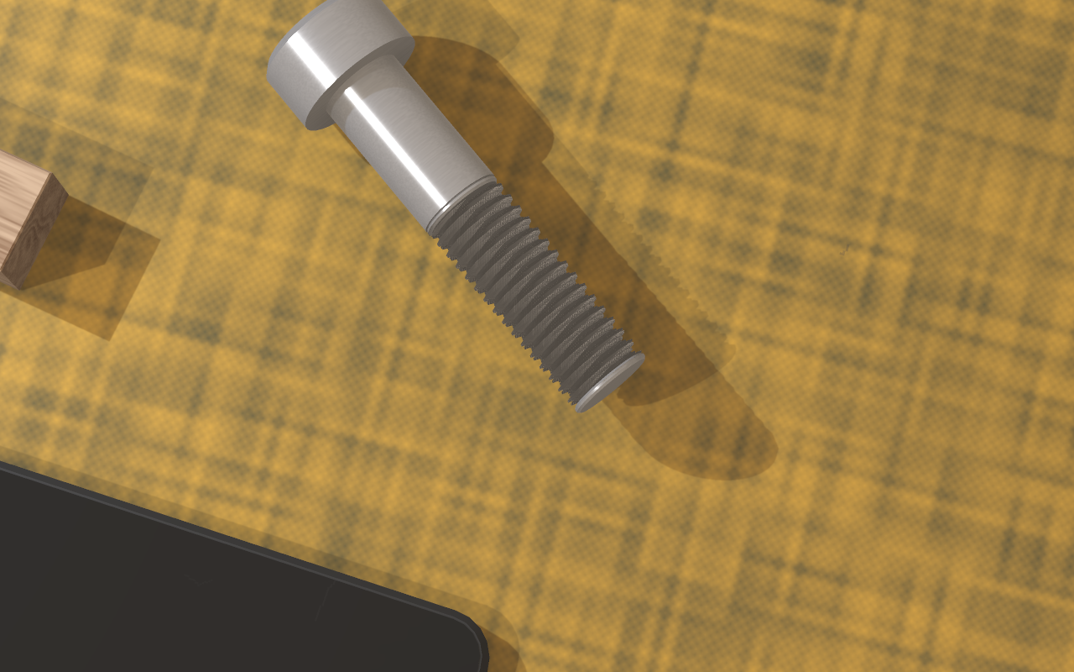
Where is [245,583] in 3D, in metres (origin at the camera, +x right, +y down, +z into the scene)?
(-0.063, 0.053, 0.524)

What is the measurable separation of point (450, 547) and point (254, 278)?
75 mm

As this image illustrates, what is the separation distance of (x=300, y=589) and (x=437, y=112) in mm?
108

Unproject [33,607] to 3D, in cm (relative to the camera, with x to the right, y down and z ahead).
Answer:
(-10.8, 5.8, 52.3)

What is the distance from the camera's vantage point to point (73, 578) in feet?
1.719

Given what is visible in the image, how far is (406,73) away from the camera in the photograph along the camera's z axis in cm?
53.4

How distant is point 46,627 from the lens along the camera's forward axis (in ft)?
1.713

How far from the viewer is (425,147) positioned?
52.5 cm

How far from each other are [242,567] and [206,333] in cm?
5.5

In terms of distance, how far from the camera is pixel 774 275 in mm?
546

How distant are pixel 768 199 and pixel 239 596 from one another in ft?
0.484

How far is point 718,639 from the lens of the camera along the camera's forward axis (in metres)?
0.531

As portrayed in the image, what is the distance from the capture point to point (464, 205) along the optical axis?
524mm

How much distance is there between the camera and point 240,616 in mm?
523
